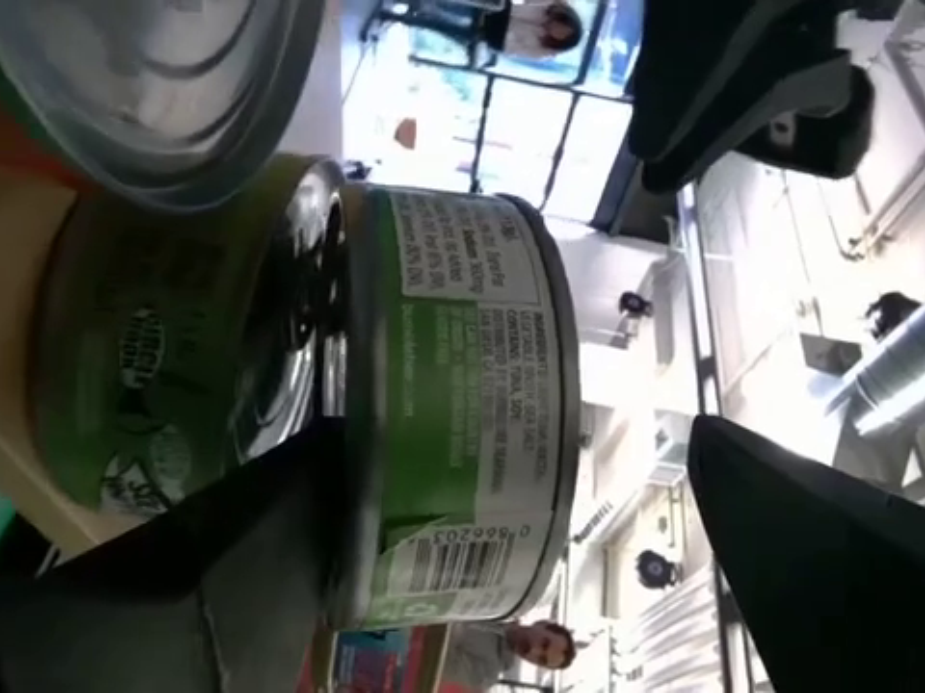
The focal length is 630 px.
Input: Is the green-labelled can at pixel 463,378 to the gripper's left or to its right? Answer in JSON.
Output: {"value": "left"}
